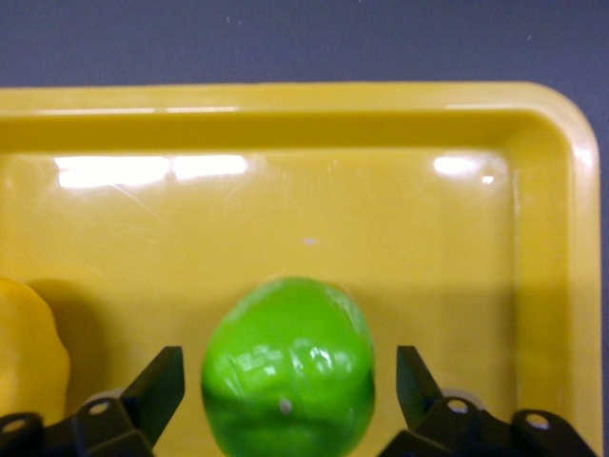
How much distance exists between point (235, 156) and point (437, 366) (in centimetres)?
15.2

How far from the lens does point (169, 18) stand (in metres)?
0.20

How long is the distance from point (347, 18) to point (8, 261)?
0.22 meters

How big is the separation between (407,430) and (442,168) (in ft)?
0.46

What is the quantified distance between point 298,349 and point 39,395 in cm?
11.2

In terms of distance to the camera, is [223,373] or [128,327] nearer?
[223,373]

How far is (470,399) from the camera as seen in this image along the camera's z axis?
10.7cm

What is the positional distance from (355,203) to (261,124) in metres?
0.06

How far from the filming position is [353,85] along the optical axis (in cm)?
16.9

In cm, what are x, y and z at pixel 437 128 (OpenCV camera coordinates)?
(6.4, -5.0, 18.0)

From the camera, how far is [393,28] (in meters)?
0.20

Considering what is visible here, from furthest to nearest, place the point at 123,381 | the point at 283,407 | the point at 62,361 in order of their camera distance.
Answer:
the point at 123,381 > the point at 62,361 > the point at 283,407

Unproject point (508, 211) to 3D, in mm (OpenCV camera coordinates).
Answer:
(106, -10, 192)

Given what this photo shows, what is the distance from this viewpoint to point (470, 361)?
0.19 meters

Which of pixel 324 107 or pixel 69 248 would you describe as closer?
pixel 324 107

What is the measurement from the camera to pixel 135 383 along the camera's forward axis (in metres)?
0.12

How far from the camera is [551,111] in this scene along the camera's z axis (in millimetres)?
170

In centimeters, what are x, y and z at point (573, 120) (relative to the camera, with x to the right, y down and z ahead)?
(12.3, -5.1, 16.8)

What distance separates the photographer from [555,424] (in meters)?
0.09

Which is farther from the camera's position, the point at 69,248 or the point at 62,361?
the point at 69,248

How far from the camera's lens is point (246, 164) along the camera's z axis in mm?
193

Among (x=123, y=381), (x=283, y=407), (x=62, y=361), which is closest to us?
(x=283, y=407)

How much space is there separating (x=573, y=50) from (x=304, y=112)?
0.503 ft
